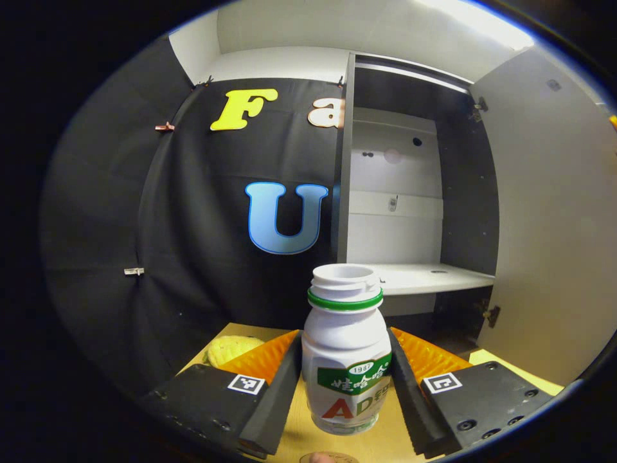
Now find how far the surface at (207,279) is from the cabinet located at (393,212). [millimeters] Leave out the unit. 736
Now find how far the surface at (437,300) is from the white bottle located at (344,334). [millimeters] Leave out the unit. 637
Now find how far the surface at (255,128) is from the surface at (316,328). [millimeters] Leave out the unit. 927
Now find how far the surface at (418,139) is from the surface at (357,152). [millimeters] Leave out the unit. 253
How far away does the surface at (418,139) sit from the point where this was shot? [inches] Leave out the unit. 23.4
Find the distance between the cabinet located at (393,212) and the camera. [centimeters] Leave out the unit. 58.7
